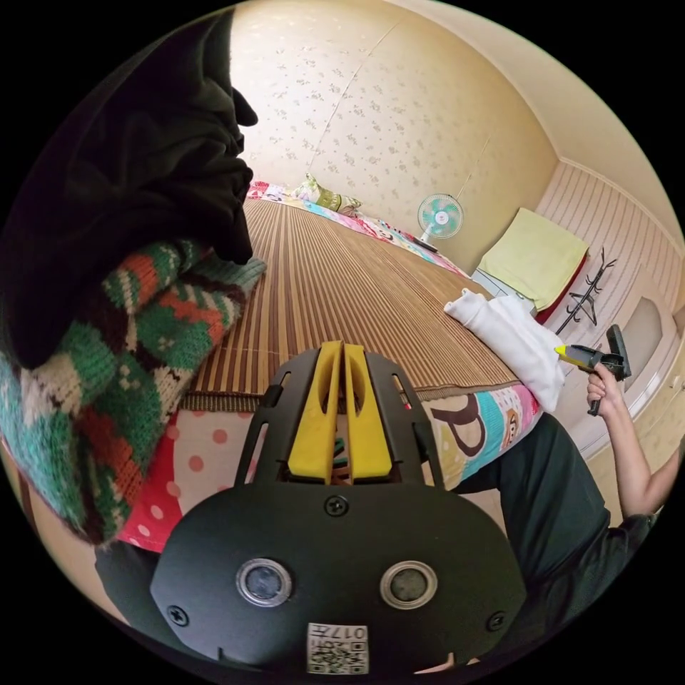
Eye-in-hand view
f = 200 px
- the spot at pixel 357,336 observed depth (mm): 270
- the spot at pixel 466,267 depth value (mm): 2457
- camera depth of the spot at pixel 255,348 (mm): 187
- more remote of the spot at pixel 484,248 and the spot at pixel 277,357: spot at pixel 484,248
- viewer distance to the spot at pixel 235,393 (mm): 148
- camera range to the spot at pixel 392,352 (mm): 281
